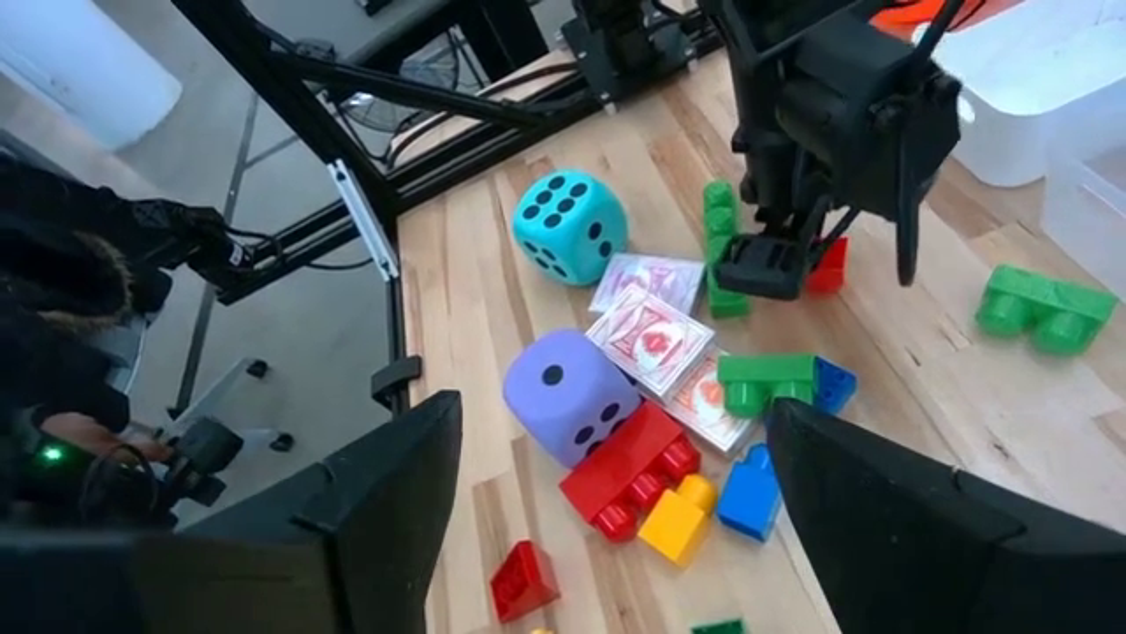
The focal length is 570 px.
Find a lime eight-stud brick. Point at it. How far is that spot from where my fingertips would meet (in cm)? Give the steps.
Where the fingertips would meet: at (619, 417), depth: about 10.9 cm
Lime eight-stud brick: at (1042, 305), depth: about 36.4 cm
Forward = object depth - fingertip depth = 36.4 - 10.9 = 25.5 cm
Right of the fingertips: about 29.7 cm
Down from the fingertips: about -2.8 cm
Straight-line distance = sqrt(forward^2 + right^2 + down^2) = sqrt(25.5^2 + 29.7^2 + (-2.8)^2) = 39.2 cm
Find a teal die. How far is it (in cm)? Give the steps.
Location: (569, 219)
Opposite edges: (538, 265), (604, 184)
Apparent span = sqrt((604 - 538)^2 + (265 - 184)^2) = 104 px
True span: about 9.7 cm
Depth = focal length * true span / apparent span = 570 * 9.7 / 104 = 53.2 cm
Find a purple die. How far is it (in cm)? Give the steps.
Location: (572, 397)
Opposite edges: (523, 350), (608, 435)
Apparent span = sqrt((608 - 523)^2 + (435 - 350)^2) = 120 px
True span: about 9.0 cm
Depth = focal length * true span / apparent span = 570 * 9.0 / 120 = 42.8 cm
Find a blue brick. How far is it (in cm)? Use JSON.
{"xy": [752, 495], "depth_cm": 37.0}
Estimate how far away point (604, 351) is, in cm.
47.0
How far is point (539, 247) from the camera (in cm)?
52.4
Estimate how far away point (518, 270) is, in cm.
61.0
